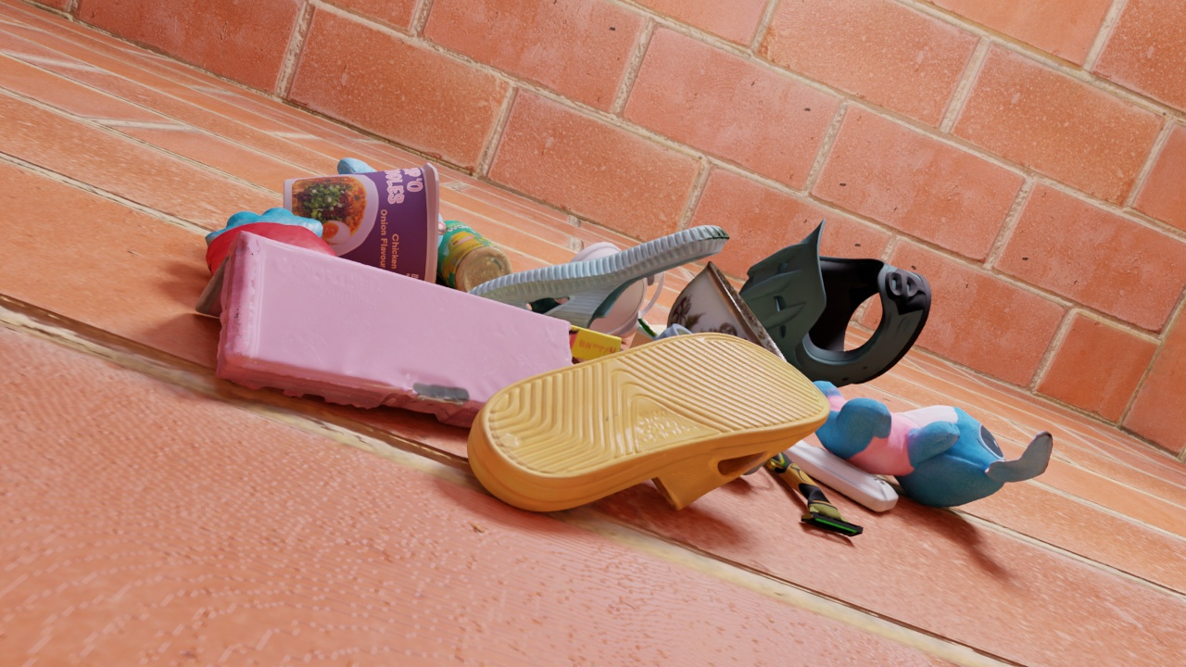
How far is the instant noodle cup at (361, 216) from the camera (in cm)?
73.7
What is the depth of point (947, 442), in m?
0.744
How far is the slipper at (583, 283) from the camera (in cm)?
84.5
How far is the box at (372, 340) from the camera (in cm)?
56.3
